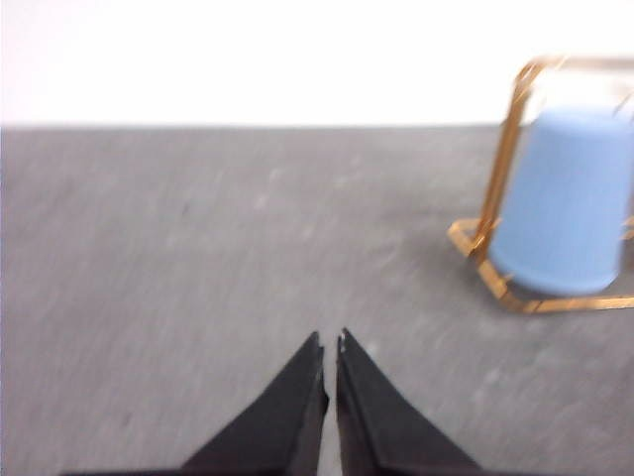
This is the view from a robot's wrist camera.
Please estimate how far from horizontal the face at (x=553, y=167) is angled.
about 83 degrees

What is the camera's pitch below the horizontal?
about 32 degrees

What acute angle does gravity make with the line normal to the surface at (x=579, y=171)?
about 79 degrees

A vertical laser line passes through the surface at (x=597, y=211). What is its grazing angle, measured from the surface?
about 10 degrees

